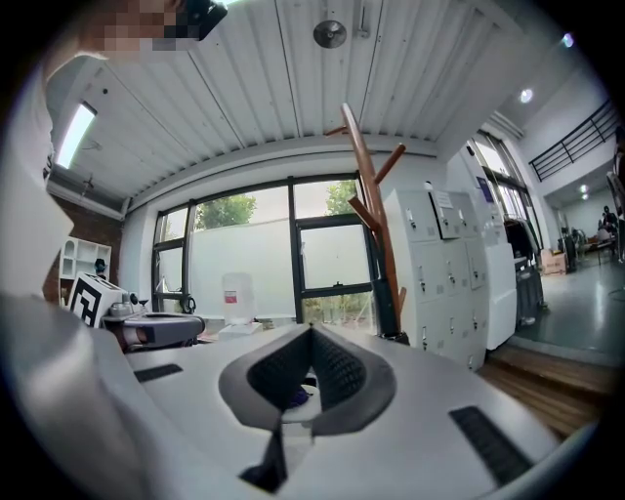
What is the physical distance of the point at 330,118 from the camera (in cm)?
134.7

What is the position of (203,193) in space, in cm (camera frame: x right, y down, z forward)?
(-170.0, -86.8, 188.0)

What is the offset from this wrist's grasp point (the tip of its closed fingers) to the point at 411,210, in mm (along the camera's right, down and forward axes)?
(764, -361, 896)

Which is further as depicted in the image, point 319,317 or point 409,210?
point 319,317

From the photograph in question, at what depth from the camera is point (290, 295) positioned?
165.2cm

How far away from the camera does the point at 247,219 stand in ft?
6.102

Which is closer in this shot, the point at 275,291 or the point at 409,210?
the point at 409,210

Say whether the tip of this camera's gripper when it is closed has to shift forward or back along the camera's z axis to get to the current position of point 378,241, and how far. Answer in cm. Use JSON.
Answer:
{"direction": "forward", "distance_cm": 15.4}

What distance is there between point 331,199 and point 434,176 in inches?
59.51

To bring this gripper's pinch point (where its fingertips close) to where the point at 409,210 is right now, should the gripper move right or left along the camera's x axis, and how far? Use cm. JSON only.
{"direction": "right", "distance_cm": 74.5}

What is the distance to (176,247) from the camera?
184.5 centimetres

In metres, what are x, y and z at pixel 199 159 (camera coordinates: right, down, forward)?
(-1.617, -1.283, 1.581)

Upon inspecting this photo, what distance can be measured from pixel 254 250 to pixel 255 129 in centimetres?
145.7

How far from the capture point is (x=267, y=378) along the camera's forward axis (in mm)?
65

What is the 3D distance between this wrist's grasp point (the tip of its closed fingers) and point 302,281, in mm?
1586

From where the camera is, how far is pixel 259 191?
6.299 ft

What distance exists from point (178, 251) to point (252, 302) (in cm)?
178.4

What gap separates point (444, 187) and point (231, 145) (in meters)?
2.905

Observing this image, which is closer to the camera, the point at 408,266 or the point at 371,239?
the point at 408,266

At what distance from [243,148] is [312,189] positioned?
1067 mm

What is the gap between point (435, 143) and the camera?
5.133 ft

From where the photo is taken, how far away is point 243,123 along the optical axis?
4.111 feet

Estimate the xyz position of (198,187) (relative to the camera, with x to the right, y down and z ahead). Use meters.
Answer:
(-1.651, -0.906, 1.702)

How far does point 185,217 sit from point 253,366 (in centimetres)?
287.5

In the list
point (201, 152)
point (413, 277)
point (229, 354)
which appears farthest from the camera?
point (201, 152)

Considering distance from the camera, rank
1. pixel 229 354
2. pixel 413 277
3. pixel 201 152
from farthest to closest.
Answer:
pixel 201 152 → pixel 413 277 → pixel 229 354

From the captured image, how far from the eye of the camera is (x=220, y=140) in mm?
1380
